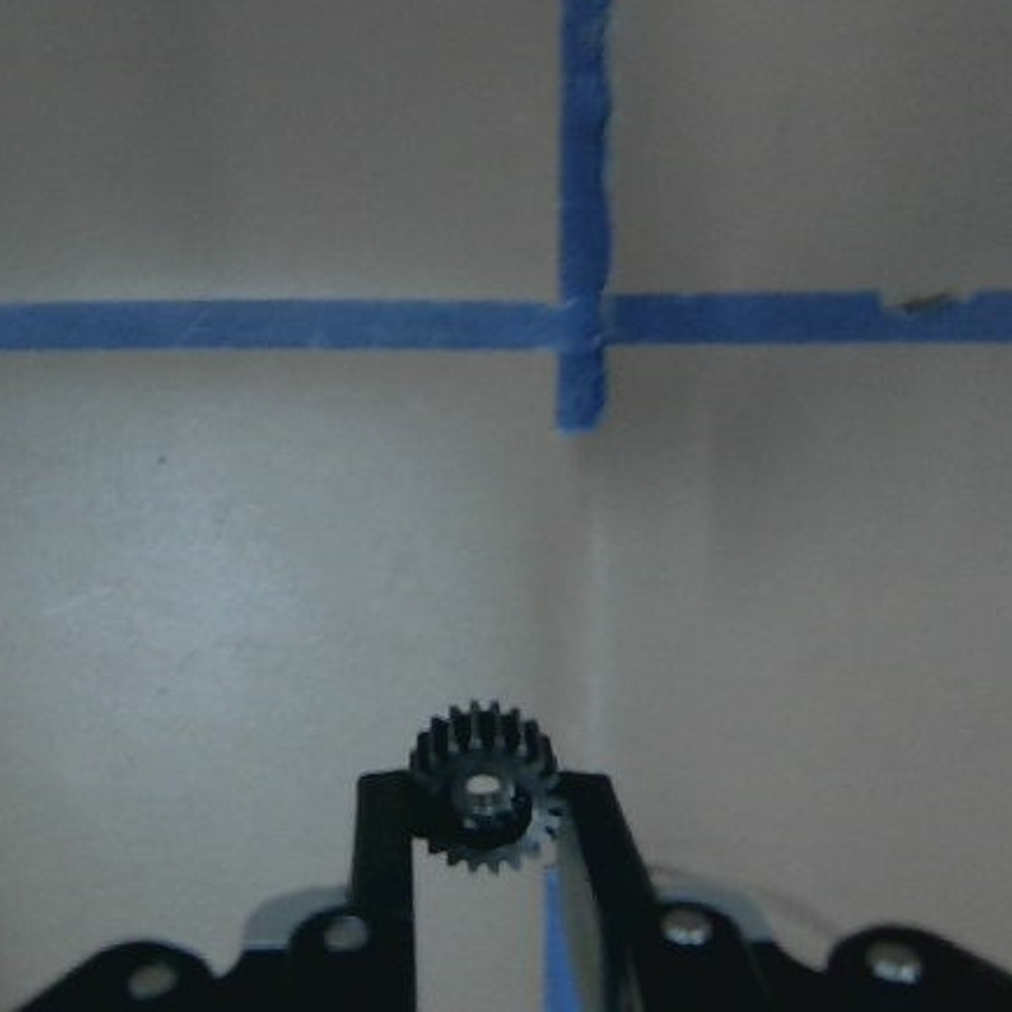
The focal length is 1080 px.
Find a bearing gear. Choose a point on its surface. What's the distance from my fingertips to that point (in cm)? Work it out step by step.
Where the fingertips would meet: at (483, 842), depth: about 16.0 cm
Bearing gear: at (483, 768), depth: about 14.9 cm
Forward = object depth - fingertip depth = 14.9 - 16.0 = -1.1 cm
Right of the fingertips: about -0.1 cm
Down from the fingertips: about -1.4 cm
Total distance = sqrt(forward^2 + right^2 + down^2) = sqrt((-1.1)^2 + (-0.1)^2 + (-1.4)^2) = 1.8 cm
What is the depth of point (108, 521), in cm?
23.4
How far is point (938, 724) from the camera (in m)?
0.227
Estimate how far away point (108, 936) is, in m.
0.269
